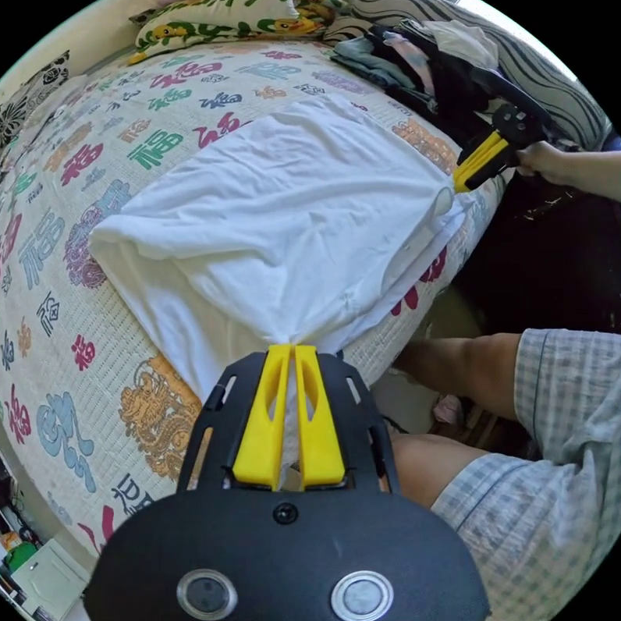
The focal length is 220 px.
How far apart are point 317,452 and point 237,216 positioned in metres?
0.286

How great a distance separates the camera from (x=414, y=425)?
855mm

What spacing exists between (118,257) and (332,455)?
1.152 ft

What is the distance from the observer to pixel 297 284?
25.7 cm

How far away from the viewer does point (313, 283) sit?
25.9 cm

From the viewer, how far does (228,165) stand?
0.895 ft

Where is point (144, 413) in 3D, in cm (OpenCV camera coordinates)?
(-21.8, 12.8, 21.4)

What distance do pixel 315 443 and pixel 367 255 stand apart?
25.2 centimetres

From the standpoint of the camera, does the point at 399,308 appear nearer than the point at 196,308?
No

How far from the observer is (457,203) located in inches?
14.02

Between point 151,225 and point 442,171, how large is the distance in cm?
54.6

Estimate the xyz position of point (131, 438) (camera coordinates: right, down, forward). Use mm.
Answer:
(-244, 166, 200)

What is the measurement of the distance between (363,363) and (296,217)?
0.213m

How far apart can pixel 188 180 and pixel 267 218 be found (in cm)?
13.2

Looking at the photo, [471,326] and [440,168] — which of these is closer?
[440,168]

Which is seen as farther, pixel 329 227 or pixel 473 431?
pixel 473 431

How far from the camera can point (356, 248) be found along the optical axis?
0.917 ft

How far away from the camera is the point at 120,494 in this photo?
0.168 metres

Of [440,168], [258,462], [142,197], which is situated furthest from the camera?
[440,168]

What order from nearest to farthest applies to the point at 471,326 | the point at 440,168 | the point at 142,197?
the point at 142,197 < the point at 440,168 < the point at 471,326

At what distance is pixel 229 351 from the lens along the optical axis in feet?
0.805

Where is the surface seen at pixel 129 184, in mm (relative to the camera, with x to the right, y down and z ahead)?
(-300, -232, 264)

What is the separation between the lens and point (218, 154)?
273 mm
